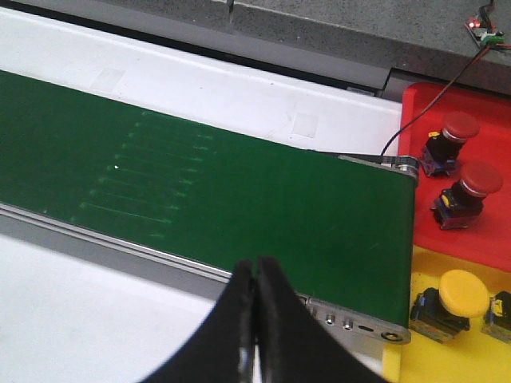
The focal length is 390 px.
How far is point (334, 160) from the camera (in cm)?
38.5
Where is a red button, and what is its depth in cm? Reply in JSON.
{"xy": [481, 177], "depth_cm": 37.2}
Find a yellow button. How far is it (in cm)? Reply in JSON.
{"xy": [464, 293], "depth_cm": 30.4}
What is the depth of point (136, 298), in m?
0.367
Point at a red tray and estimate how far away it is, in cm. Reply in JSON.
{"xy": [483, 243], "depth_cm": 41.7}
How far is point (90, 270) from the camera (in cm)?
38.1
